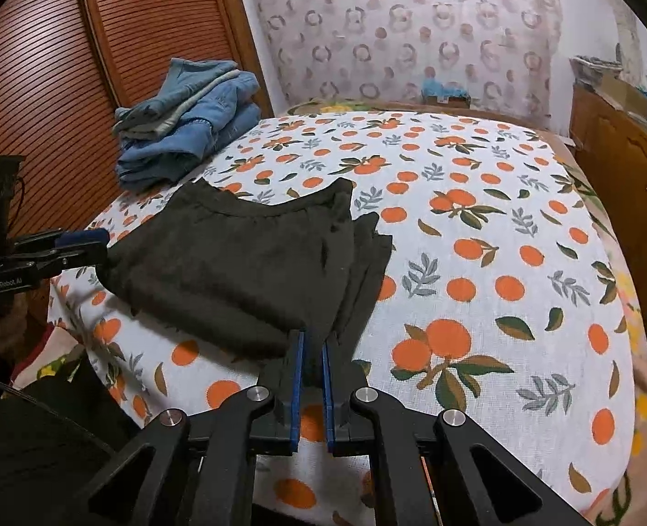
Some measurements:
[INFO] the spot at (234,30) observed depth: 102.2 centimetres
[INFO] estimated depth of the spot at (199,52): 91.5 centimetres
[INFO] range the spot at (391,288) to the spot at (253,43): 251.7 centimetres
[INFO] viewer distance to the spot at (253,43): 178.1 centimetres
[INFO] nearer item, the spot at (287,490) vs the spot at (391,288): the spot at (287,490)
[INFO] line length the spot at (199,52) to the spot at (449,43): 159.8 centimetres
[INFO] depth of the spot at (449,43): 136.8 centimetres
